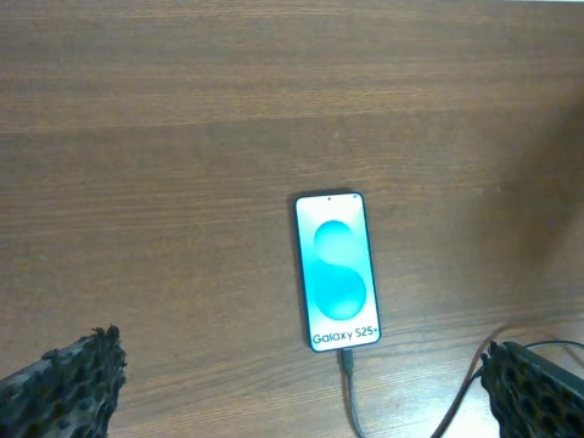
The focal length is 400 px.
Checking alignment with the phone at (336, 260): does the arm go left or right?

right

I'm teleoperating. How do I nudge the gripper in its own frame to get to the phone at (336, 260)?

right by 26 millimetres; down by 146 millimetres; forward by 278 millimetres

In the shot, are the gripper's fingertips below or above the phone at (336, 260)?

below

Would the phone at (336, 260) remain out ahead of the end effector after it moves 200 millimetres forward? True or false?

true

